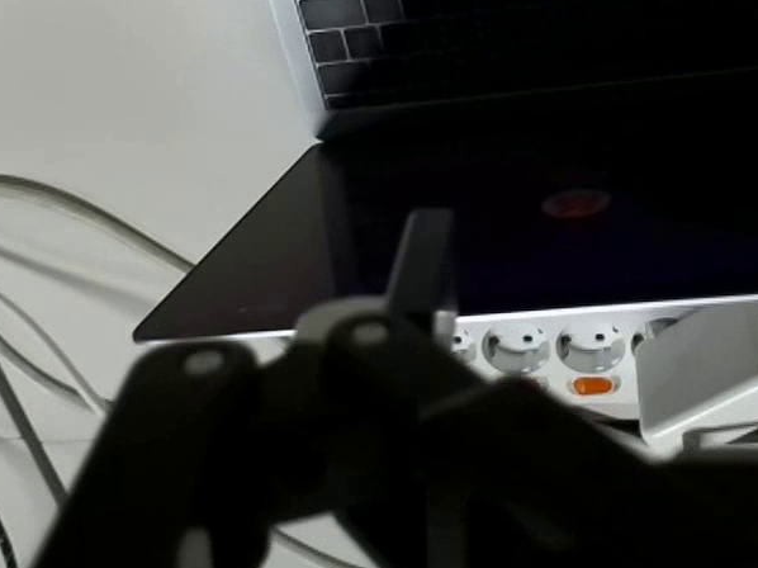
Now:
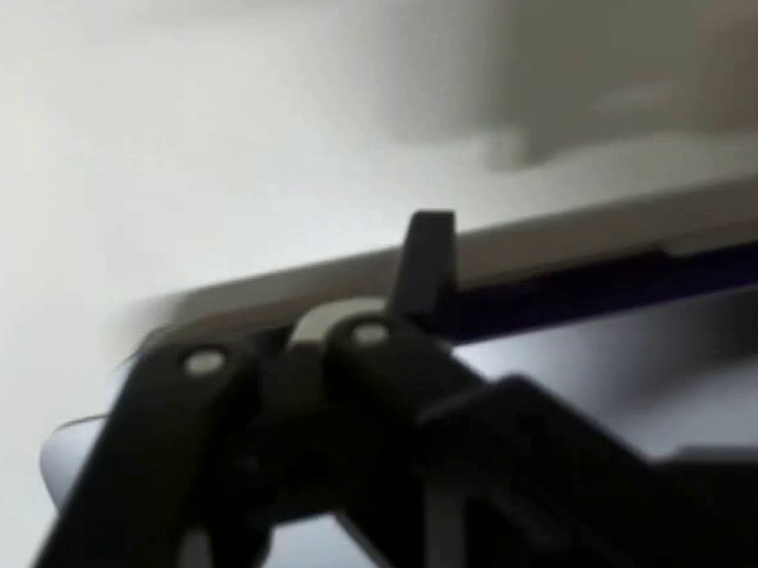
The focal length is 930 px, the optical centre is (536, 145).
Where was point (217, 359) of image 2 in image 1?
on the gripper
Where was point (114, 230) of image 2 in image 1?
out of view
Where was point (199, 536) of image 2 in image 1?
on the gripper
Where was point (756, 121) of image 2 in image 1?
out of view
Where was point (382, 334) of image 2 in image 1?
on the gripper
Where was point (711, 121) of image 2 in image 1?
out of view
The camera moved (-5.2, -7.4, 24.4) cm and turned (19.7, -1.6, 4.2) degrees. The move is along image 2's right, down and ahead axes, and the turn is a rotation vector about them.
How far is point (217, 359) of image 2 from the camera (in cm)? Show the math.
In image 1: it moves with the camera, so can't triangulate
Estimated depth ≈ 10.7 cm
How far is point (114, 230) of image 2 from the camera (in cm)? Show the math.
In image 1: out of view, so can't triangulate
Estimated depth ≈ 20.5 cm
